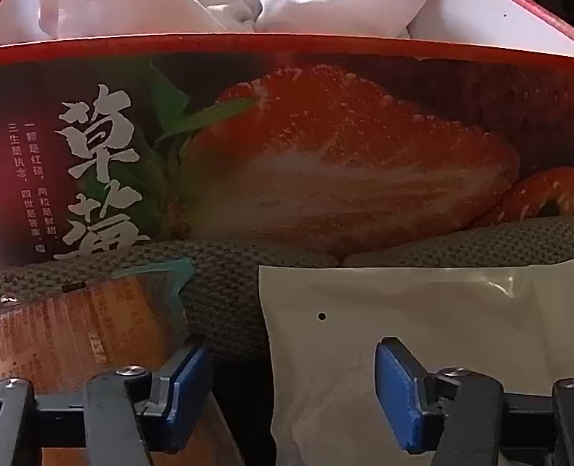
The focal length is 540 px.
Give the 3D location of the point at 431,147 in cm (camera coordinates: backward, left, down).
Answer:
(-22.1, -6.0, -3.6)

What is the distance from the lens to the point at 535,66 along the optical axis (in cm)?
20.4

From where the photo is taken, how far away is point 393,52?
0.189m

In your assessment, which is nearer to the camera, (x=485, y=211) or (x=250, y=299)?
(x=250, y=299)

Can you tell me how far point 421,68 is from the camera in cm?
19.6

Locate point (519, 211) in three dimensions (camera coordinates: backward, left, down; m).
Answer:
(-0.262, -0.119, -0.010)

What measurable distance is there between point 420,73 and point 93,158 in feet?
0.417

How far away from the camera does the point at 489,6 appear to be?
0.321 metres

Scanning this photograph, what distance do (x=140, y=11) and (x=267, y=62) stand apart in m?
0.134

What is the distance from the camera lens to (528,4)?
0.291 meters

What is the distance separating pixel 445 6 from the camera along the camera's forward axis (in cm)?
36.5

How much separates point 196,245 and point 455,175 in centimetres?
11.7

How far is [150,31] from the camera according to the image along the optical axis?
28.3 cm

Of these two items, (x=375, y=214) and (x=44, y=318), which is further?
(x=375, y=214)

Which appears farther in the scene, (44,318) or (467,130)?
(467,130)

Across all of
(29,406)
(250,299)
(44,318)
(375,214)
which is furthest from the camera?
(375,214)

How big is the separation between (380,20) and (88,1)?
0.564 feet

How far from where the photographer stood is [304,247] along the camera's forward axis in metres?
0.244

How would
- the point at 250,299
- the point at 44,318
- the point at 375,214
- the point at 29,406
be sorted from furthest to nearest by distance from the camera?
the point at 375,214 > the point at 250,299 > the point at 44,318 > the point at 29,406

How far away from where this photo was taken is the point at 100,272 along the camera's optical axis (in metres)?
0.208

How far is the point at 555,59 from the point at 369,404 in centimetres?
16.1

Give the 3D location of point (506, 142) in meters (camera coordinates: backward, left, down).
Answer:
(-0.228, -0.098, -0.040)

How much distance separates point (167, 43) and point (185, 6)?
13.5cm
